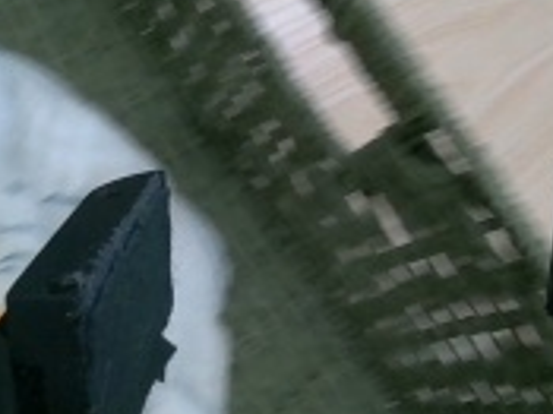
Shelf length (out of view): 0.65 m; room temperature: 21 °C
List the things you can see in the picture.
A dark gripper finger, a rounded white object or surface, a dark green surface with rows of pale gaps or patches, and a pale wood-like surface.
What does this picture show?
It is a blurry close-up of a dark gripper finger over something white, next to a dark green surface with pale gaps or patches and a light wood-like surface.
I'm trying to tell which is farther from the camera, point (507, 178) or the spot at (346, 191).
point (507, 178)
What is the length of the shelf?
0.65 m
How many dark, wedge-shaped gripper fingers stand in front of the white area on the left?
One
